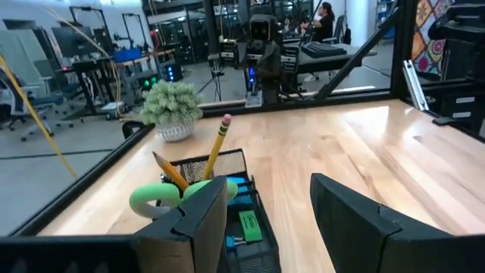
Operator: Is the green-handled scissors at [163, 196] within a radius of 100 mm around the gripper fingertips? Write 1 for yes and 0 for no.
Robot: 1
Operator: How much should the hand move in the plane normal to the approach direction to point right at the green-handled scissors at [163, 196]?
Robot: left by 61 mm / down by 32 mm
